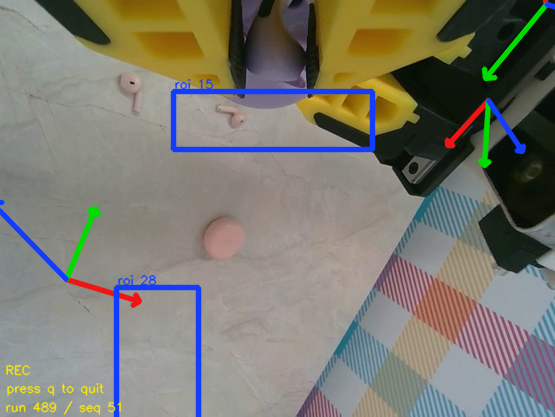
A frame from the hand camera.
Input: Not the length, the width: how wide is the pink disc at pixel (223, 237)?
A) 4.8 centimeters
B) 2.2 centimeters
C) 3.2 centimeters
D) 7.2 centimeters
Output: A) 4.8 centimeters
